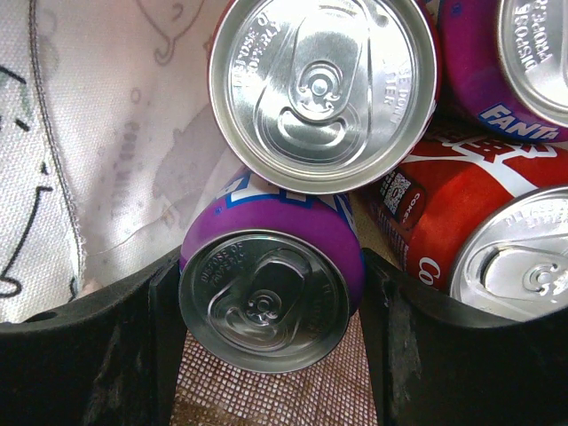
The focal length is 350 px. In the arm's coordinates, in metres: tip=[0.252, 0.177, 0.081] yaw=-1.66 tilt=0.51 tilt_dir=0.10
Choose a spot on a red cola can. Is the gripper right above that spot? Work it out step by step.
Red cola can: at (470, 199)
Where the gripper would land: (283, 249)
Gap right in the picture ≈ 0.056 m
Gap up in the picture ≈ 0.040 m
Picture right, in the arm's axes = (cos(yaw), sin(yaw)) = (cos(-1.66), sin(-1.66)) = (-0.089, -0.996)
Picture up, in the arm's axes = (-sin(yaw), cos(yaw)) = (0.996, -0.089)
Move = gap right × picture right + gap up × picture up = 0.056 × (-0.089, -0.996) + 0.040 × (0.996, -0.089) = (0.035, -0.059) m
Target = tip + move = (0.252, 0.177) + (0.035, -0.059) = (0.287, 0.118) m
Length of the move = √(0.035² + (-0.059)²) = 0.069 m
Lined up (within 0.02 m)? 0.069 ≥ 0.02, so no
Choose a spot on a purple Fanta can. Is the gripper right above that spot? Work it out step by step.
Purple Fanta can: at (271, 262)
Where the gripper would land: (283, 249)
Gap right in the picture ≈ 0.003 m
Gap up in the picture ≈ 0.022 m, after correcting for the viewing angle (in raw pixels, the point is below the landing spot)
Picture right, in the arm's axes = (cos(yaw), sin(yaw)) = (cos(-1.66), sin(-1.66)) = (-0.089, -0.996)
Picture up, in the arm's axes = (-sin(yaw), cos(yaw)) = (0.996, -0.089)
Move = gap right × picture right + gap up × picture up = 0.003 × (-0.089, -0.996) + 0.022 × (0.996, -0.089) = (0.022, -0.005) m
Target = tip + move = (0.252, 0.177) + (0.022, -0.005) = (0.274, 0.172) m
Length of the move = √(0.022² + (-0.005)²) = 0.023 m
Lined up (within 0.02 m)? 0.023 ≥ 0.02, so no
